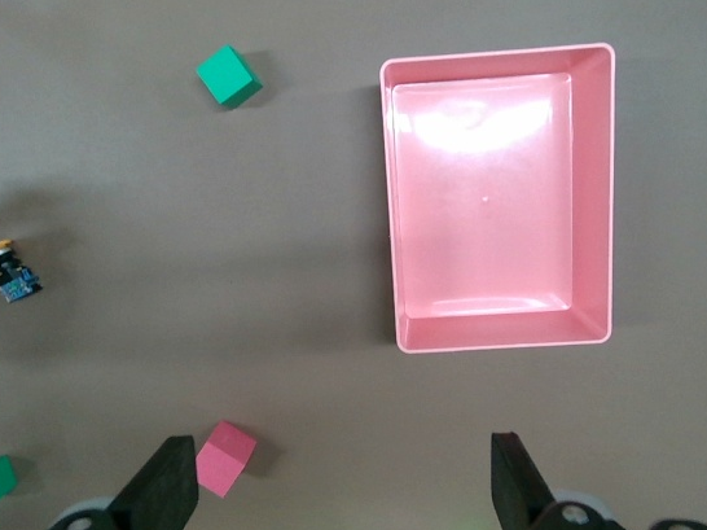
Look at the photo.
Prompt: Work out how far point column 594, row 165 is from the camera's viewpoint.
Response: 552 mm

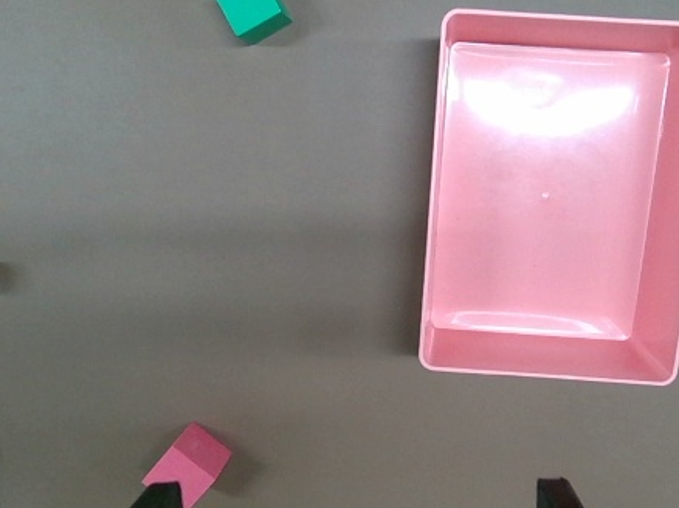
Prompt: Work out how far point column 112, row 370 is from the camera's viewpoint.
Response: 721 mm

